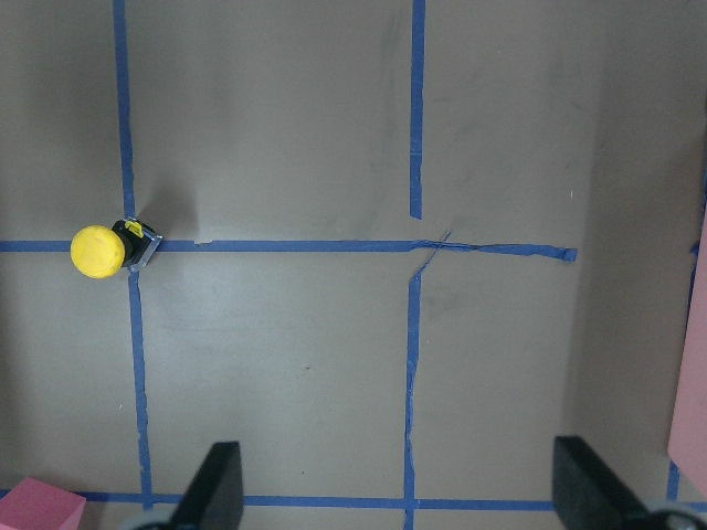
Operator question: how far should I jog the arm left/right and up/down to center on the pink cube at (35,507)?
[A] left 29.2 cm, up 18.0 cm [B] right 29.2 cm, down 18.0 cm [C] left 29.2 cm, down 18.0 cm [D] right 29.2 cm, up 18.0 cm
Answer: C
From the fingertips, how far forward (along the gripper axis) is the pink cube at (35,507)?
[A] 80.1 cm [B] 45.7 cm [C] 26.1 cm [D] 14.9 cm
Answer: C
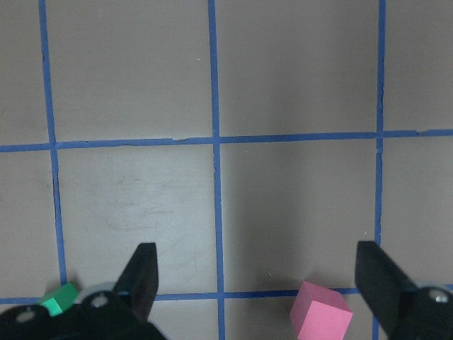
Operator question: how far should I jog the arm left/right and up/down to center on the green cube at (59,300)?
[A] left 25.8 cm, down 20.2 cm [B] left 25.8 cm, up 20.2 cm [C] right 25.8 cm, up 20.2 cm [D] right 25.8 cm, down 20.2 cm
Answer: A
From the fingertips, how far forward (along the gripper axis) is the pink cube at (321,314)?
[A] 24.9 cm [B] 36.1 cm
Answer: A
